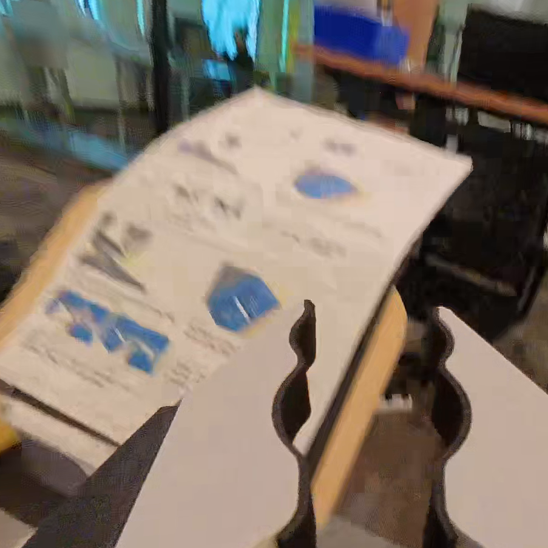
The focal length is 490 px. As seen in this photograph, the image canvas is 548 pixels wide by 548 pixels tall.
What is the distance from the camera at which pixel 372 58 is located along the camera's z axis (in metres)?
1.503

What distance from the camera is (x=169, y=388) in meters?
0.410

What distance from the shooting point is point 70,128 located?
16.978ft

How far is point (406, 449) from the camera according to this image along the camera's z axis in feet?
5.612

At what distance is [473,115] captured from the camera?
1.448m

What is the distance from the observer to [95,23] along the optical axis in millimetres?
5419
